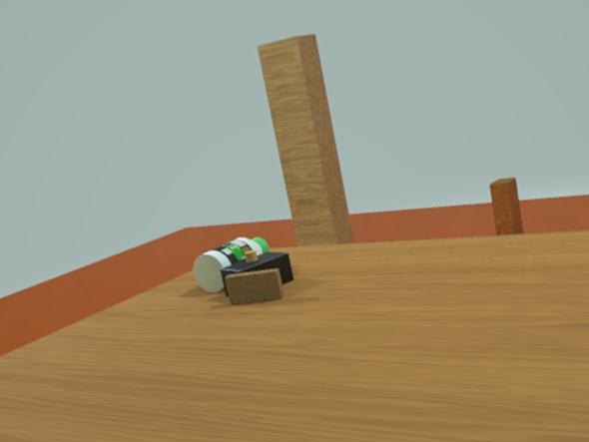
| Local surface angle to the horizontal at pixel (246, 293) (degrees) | 90° |
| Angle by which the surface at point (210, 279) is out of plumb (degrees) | 0° |
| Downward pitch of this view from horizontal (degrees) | 9° |
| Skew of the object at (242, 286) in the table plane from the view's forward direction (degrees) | 72° |
